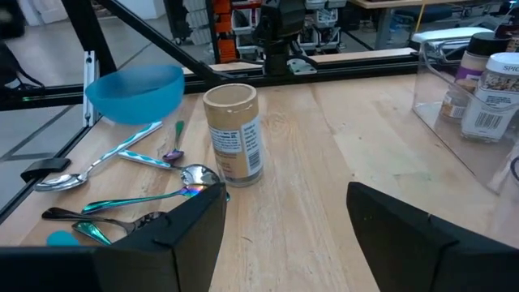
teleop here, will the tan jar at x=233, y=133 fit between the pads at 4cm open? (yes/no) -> No
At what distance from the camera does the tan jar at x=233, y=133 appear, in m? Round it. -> 0.27
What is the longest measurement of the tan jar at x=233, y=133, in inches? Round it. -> 5
